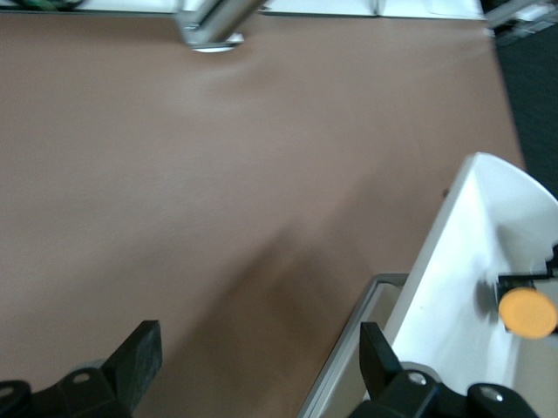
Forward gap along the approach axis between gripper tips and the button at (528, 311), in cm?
14.5 centimetres

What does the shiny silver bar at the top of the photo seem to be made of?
Metal

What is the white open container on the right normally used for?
It is normally used for holding or storing things.

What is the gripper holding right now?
The gripper isn't holding anything; its black fingers are apart with nothing between them.

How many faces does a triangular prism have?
A triangular prism has five faces.

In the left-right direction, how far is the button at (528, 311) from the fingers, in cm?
24.0 centimetres right

